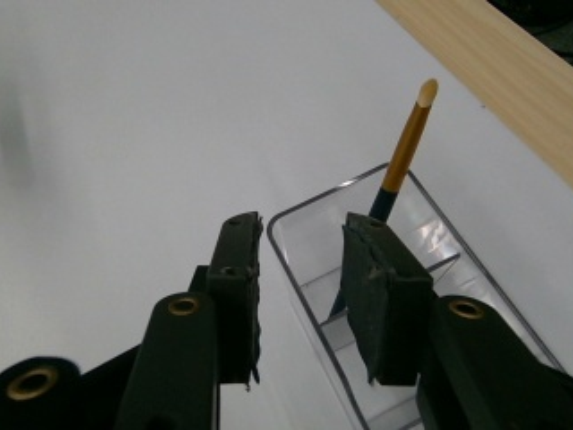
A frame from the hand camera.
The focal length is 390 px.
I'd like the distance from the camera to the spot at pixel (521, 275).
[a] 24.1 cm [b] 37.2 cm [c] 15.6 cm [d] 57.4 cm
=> a
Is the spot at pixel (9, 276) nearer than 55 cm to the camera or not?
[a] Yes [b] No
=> a
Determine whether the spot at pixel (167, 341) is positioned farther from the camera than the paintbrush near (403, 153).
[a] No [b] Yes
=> a
